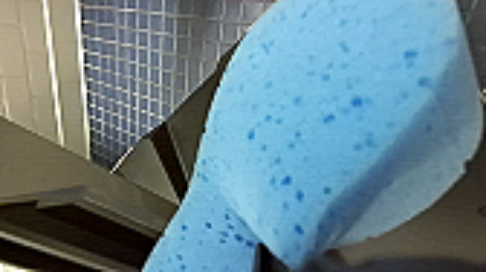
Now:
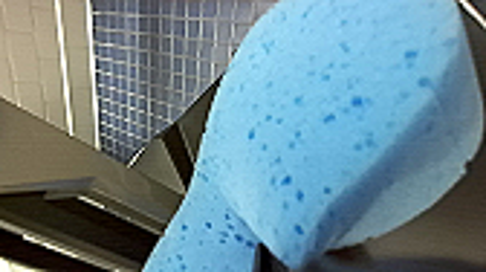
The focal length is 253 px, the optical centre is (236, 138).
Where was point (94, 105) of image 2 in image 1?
[82, 99]
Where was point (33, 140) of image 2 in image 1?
[24, 152]
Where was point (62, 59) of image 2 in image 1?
[50, 53]
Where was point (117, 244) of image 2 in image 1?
[105, 248]
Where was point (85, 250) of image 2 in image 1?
[76, 254]
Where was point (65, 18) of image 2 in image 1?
[51, 11]
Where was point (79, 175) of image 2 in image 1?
[69, 184]
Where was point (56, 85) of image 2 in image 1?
[43, 79]
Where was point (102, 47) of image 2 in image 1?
[91, 41]
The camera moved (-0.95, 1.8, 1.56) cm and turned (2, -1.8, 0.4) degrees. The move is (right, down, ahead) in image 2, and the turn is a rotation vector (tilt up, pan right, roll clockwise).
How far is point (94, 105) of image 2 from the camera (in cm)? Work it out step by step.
In image 1: (82, 99)
Lens distortion: small
With the camera's turn undone = (82, 99) rotated by (-2, 1.8, -0.4) degrees = (93, 110)
Parallax in y = 110 - 105 = 5 px, too small to triangulate
Depth ≈ 105.3 cm
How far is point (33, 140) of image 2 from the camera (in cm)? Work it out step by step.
In image 1: (24, 152)
Lens distortion: small
With the camera's turn undone = (24, 152) rotated by (-2, 1.8, -0.4) degrees = (37, 162)
Parallax in y = 162 - 140 = 22 px
Pixels from centre = 162 - 138 = 24 px
Depth = (focal length × move down - pixels from centre × move ahead) / parallax = (253 × 1.8 - 24 × 1.56) / 22 = (455.4 - 37.44) / 22 = 417.96 / 22 = 19.0 cm
